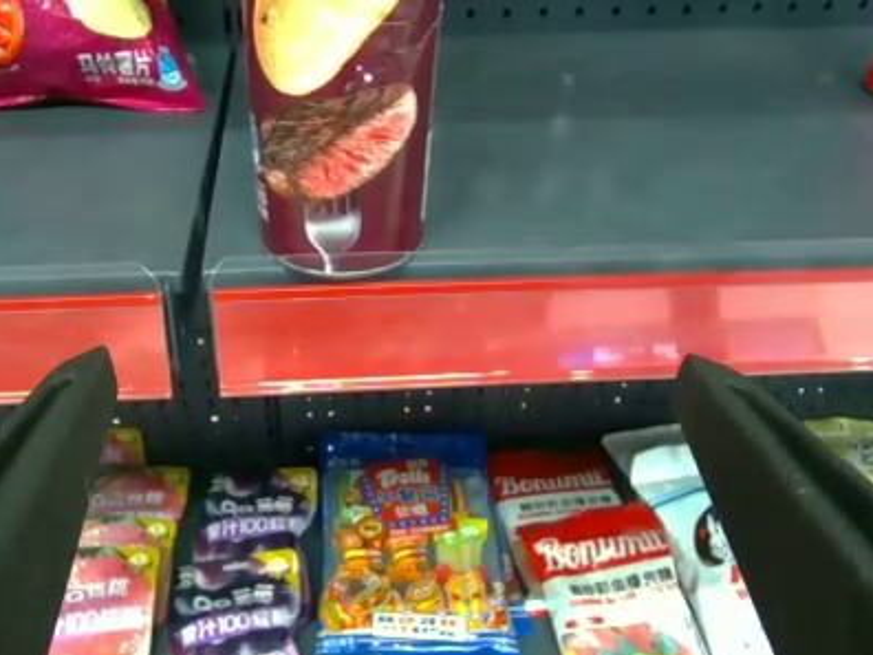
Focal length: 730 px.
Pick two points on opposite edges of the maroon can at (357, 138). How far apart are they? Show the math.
Actual size ≈ 5.9 cm
Opposite edges: (254, 138), (428, 138)
Size in pixels = 428 - 254 = 174 px
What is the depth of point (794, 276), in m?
0.276
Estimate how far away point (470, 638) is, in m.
0.575
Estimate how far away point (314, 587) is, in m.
0.624
